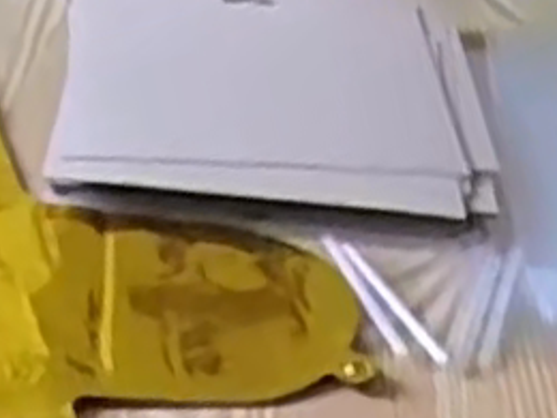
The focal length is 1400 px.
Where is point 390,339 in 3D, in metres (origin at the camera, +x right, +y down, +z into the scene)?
(0.047, 0.055, 0.589)

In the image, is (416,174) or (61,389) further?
(416,174)

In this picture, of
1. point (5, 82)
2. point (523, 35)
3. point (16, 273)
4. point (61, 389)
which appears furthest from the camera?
point (523, 35)

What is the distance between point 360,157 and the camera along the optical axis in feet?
2.273

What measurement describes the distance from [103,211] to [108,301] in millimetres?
67

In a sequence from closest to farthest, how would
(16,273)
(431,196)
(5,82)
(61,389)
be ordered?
(61,389)
(16,273)
(431,196)
(5,82)

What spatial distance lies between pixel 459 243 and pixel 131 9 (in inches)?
9.53

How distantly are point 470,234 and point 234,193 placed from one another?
0.368ft

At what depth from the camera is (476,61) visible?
0.778 meters

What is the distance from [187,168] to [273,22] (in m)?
0.137

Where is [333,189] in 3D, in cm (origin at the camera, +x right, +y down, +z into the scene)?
(2.6, -0.9, 67.2)

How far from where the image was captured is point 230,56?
748 millimetres

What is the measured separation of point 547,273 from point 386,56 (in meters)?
0.178

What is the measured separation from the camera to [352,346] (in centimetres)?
58.4

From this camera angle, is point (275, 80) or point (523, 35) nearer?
point (275, 80)

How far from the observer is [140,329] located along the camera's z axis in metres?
0.578

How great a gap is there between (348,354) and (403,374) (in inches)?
0.94

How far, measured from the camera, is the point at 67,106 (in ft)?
2.273

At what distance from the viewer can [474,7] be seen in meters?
0.845

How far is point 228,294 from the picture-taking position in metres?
0.603

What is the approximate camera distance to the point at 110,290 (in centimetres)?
59.7

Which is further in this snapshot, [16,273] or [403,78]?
[403,78]

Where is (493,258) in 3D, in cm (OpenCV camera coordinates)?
(9.8, 2.2, 64.2)
